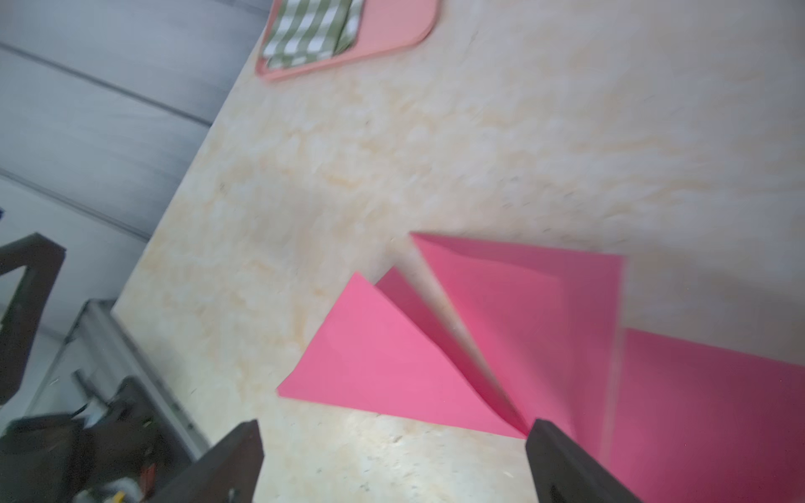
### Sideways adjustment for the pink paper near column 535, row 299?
11 cm to the right

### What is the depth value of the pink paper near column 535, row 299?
Roughly 24 cm

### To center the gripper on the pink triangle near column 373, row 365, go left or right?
Left

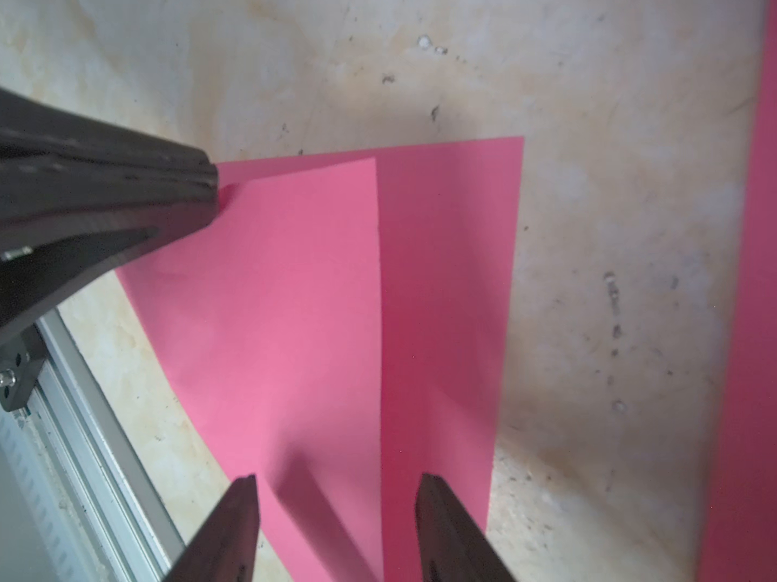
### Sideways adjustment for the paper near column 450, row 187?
3 cm to the right

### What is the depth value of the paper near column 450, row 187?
Roughly 11 cm

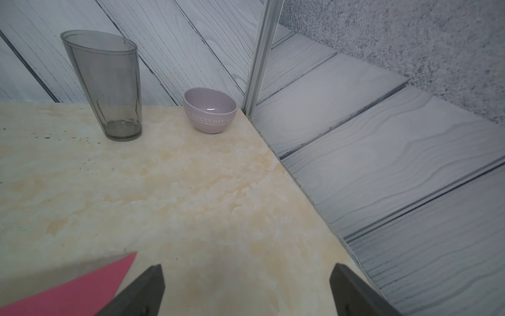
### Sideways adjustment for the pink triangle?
16 cm to the left

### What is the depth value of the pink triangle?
Roughly 16 cm

